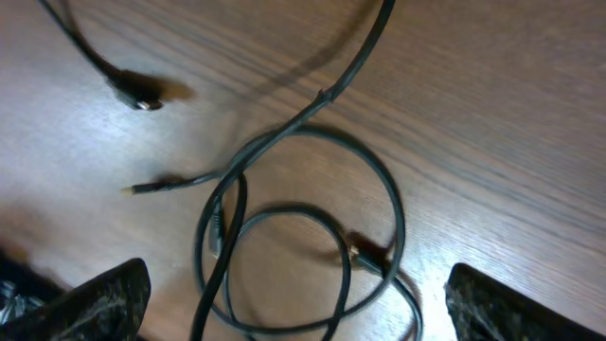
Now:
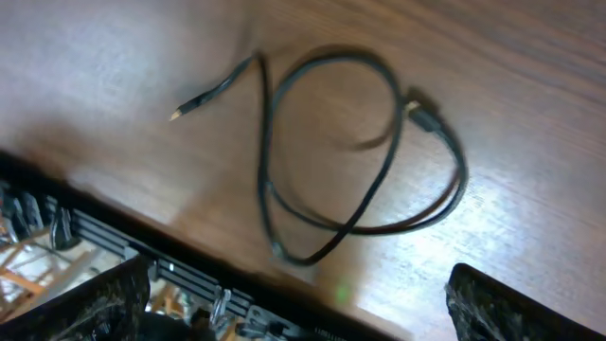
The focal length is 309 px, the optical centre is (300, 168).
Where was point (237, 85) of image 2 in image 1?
[198, 189]
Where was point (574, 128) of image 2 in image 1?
[538, 258]
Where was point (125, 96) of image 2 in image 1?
[91, 188]
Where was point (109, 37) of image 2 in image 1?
[79, 135]
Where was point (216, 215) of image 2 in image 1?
[177, 313]
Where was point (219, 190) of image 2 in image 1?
[180, 288]
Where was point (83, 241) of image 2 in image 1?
hidden
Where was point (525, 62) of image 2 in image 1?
[479, 190]
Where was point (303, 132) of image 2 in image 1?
[263, 238]
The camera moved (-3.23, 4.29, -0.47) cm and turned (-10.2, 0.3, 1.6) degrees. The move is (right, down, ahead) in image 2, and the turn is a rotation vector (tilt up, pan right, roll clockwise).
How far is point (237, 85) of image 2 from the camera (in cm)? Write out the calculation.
Same point in image 1: (198, 189)
Lens distortion: small
With the camera's turn undone = (198, 189) rotated by (10.2, -0.3, -1.6) degrees = (196, 137)
Parallax in y = 137 - 85 = 52 px
Pixels from centre = 137 - 168 = -31 px
Depth = (focal length * move down - pixels from centre * move ahead) / parallax = (309 * 4.29 - (-31) * (-0.47)) / 52 = (1325.61 - 14.57) / 52 = 1311.04 / 52 = 25.2 cm
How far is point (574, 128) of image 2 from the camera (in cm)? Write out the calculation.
Same point in image 1: (538, 258)
Lens distortion: small
With the camera's turn undone = (538, 258) rotated by (10.2, -0.3, -1.6) degrees = (529, 194)
Parallax in y = 194 - 128 = 66 px
Pixels from centre = 194 - 168 = 26 px
Depth = (focal length * move down - pixels from centre * move ahead) / parallax = (309 * 4.29 - 26 * (-0.47)) / 66 = (1325.61 - (-12.22)) / 66 = 1337.83 / 66 = 20.3 cm
